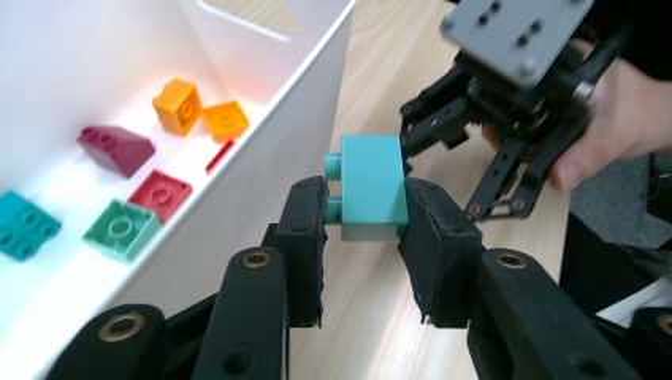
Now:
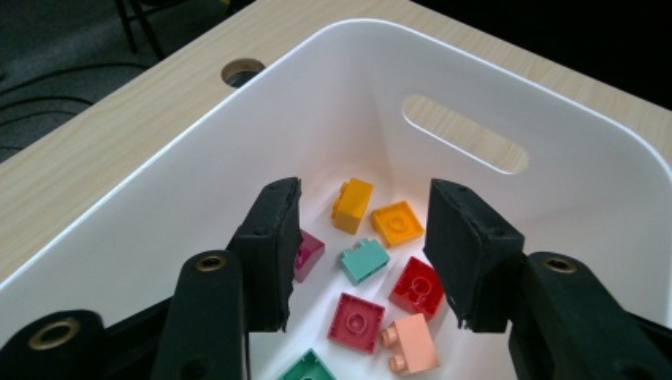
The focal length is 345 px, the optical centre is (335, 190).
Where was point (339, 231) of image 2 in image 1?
[170, 135]
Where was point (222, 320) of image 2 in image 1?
on the gripper
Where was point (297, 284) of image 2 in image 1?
[125, 179]
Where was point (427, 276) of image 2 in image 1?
hidden
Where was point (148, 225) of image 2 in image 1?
out of view
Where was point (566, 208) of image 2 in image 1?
hidden
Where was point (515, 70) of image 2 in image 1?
out of view
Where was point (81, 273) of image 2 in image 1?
out of view
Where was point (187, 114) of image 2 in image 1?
hidden
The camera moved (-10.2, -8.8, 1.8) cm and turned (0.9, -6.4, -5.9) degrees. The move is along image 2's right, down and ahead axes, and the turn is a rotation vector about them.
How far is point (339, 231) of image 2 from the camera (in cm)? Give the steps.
Match in image 1: (170, 135)
Lens distortion: small
With the camera's turn undone = (170, 135) rotated by (-0.9, 6.4, 5.9) degrees = (221, 129)
Parallax in x = 221 - 339 = -118 px
Pixels from centre = 221 - 335 = -114 px
Depth = (focal length * move right - pixels from centre * move ahead) / parallax = (345 * (-10.2) - (-114) * 1.8) / (-118) = (-3519 - (-205.2)) / (-118) = -3313.8 / (-118) = 28.1 cm
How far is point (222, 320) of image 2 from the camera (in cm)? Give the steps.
Match in image 1: it moves with the camera, so can't triangulate
Depth: about 5.5 cm
